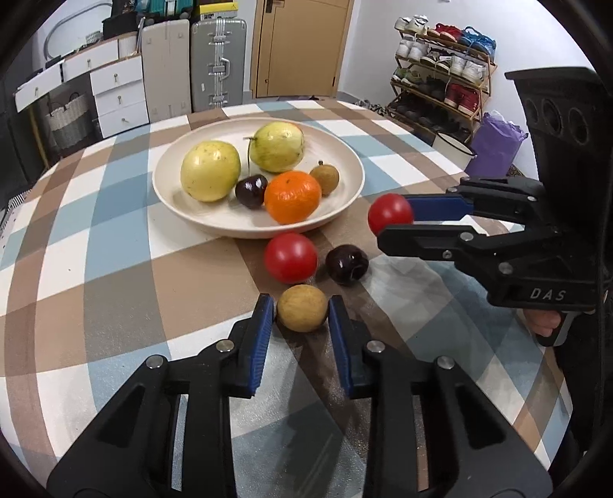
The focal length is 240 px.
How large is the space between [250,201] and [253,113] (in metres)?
0.317

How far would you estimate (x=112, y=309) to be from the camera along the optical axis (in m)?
0.143

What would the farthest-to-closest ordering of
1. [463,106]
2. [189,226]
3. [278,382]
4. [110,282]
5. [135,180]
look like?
[463,106] > [135,180] > [189,226] > [110,282] > [278,382]

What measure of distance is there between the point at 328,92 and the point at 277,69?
770mm

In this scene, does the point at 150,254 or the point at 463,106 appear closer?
the point at 150,254

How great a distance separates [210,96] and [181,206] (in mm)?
1762

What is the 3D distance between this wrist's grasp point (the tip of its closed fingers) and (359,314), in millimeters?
66

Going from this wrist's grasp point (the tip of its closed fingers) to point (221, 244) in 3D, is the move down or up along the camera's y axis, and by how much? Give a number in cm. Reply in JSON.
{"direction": "up", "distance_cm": 3.1}

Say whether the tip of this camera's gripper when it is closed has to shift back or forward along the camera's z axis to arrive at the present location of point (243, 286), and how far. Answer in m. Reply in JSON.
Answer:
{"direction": "forward", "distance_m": 0.049}

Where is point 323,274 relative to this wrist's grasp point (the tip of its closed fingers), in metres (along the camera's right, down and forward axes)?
(0.019, -0.007, 0.063)

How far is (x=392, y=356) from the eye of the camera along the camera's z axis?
68mm

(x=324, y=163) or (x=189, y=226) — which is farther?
(x=324, y=163)

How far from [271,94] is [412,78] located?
1.548 m

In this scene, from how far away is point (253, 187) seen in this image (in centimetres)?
21.6

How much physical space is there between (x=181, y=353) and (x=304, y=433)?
98 mm

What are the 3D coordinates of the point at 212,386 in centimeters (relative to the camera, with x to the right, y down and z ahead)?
(-2.5, 4.2, 5.6)

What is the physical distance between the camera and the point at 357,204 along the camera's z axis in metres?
0.262

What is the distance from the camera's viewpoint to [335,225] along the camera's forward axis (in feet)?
0.767

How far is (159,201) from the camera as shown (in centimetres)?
23.2

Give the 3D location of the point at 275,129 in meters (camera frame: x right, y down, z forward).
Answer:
(-0.027, -0.122, 0.237)

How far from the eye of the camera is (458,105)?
1216 millimetres

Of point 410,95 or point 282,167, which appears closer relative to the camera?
point 282,167

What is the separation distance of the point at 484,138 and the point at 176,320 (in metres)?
1.838

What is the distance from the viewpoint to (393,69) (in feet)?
5.798

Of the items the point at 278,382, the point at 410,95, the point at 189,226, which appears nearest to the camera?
the point at 278,382

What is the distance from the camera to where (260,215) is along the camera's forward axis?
22.8 cm

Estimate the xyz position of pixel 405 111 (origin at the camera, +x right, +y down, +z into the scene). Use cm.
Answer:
(88.8, -109.8, 164.1)
